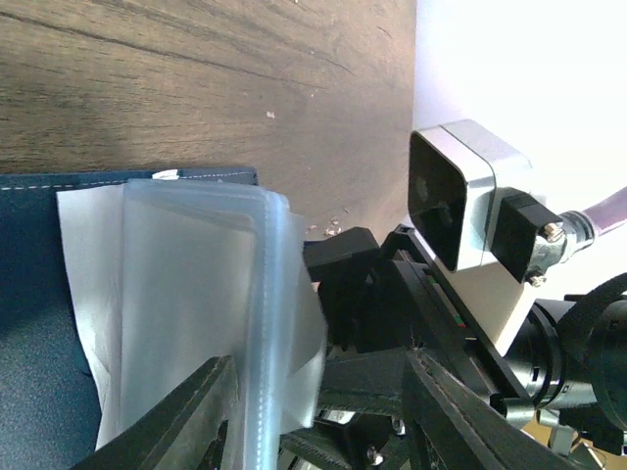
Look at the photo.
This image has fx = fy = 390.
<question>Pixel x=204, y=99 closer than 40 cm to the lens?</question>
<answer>yep</answer>
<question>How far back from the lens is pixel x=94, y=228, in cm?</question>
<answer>approx. 11.7 cm</answer>
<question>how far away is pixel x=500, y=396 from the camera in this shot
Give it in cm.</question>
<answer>approx. 12.7 cm</answer>
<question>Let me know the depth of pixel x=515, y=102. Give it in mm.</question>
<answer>approx. 611 mm</answer>
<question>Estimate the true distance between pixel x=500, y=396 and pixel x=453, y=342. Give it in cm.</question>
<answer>approx. 2.2 cm</answer>
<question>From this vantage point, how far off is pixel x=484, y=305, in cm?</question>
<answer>approx. 14.6 cm</answer>
